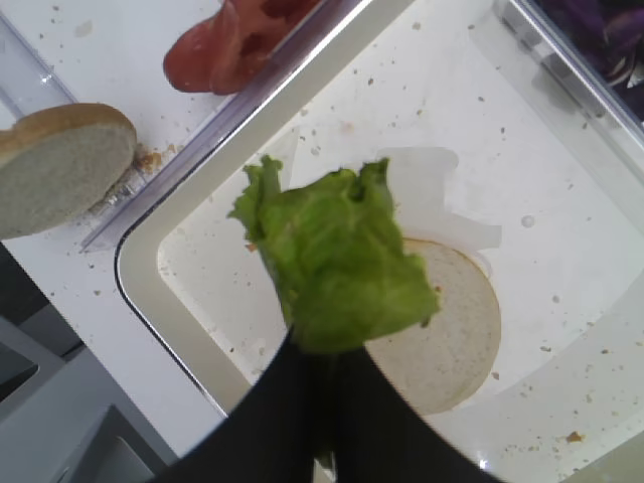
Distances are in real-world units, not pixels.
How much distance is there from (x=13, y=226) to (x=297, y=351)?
0.205 metres

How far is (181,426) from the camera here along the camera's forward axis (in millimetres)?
298

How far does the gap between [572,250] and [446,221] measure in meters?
0.061

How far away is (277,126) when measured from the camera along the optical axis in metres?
0.256

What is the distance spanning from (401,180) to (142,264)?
15.0cm

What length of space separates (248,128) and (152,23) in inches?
3.36

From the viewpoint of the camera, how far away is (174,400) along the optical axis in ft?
0.974

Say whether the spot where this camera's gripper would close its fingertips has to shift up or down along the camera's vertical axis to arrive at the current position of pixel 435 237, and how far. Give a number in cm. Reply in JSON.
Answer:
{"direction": "up", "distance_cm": 2.7}

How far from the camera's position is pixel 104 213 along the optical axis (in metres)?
0.284

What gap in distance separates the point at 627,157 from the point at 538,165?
0.126 feet

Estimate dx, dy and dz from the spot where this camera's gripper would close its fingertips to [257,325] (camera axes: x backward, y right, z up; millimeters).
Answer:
(-158, -38, -23)

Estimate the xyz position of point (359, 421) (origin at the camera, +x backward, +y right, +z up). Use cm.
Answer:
(-7.6, 0.5, -3.0)

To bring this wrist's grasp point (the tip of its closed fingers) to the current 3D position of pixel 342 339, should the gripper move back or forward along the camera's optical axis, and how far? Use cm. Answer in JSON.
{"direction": "back", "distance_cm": 2.5}

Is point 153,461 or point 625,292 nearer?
point 625,292

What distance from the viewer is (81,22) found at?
276 mm

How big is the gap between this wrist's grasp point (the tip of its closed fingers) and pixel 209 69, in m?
0.145

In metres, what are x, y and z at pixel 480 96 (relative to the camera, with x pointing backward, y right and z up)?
(-0.240, 0.076, 0.063)

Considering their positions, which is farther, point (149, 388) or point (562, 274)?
point (149, 388)

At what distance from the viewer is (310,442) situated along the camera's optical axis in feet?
0.302

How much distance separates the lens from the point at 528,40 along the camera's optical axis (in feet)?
0.746

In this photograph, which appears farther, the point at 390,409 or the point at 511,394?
the point at 511,394

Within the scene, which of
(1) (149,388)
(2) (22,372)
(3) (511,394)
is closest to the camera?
(3) (511,394)

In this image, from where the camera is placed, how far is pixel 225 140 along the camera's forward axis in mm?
244

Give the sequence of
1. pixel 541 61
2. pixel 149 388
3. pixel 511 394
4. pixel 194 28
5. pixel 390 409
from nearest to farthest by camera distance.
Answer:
1. pixel 390 409
2. pixel 194 28
3. pixel 541 61
4. pixel 511 394
5. pixel 149 388

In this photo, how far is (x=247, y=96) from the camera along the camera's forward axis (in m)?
0.237

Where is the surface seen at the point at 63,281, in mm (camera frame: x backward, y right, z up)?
(-300, -158, -33)
